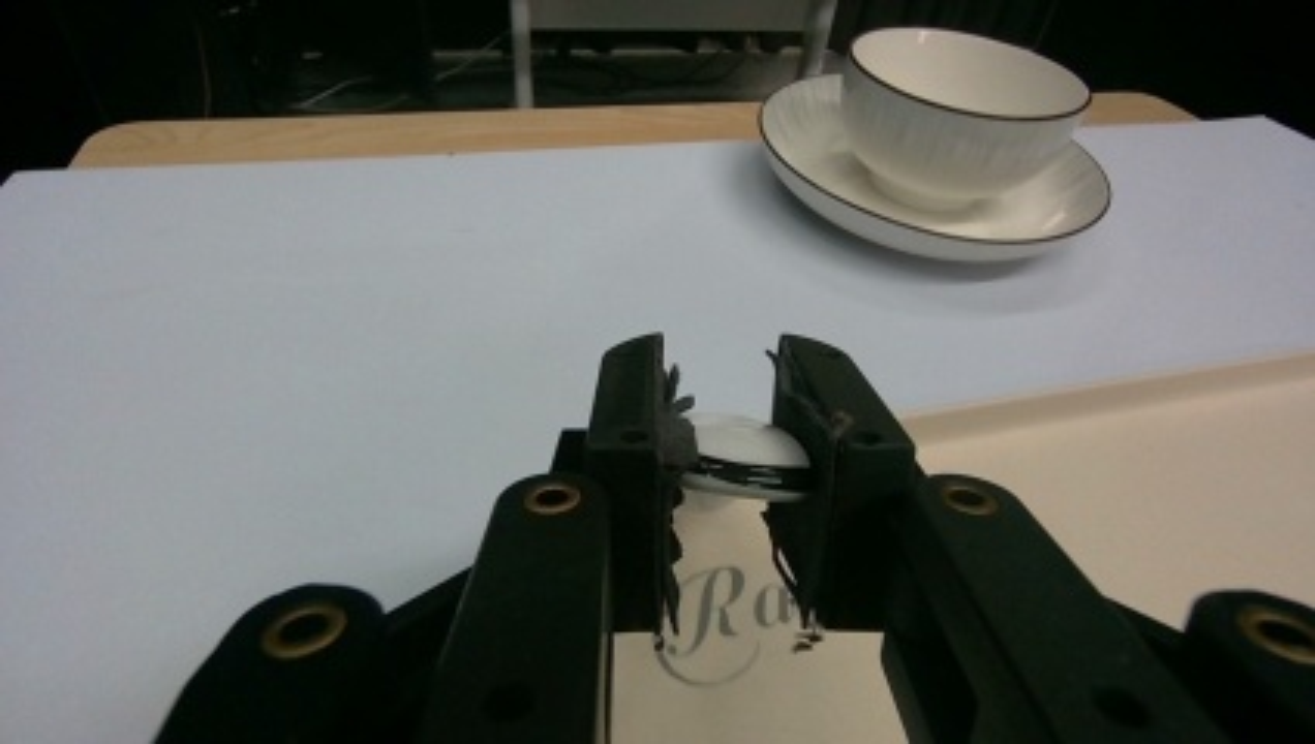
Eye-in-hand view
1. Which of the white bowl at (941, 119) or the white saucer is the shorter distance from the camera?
white bowl
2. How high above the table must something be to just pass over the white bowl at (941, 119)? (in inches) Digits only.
2.9
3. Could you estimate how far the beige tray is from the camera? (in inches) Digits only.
9.3
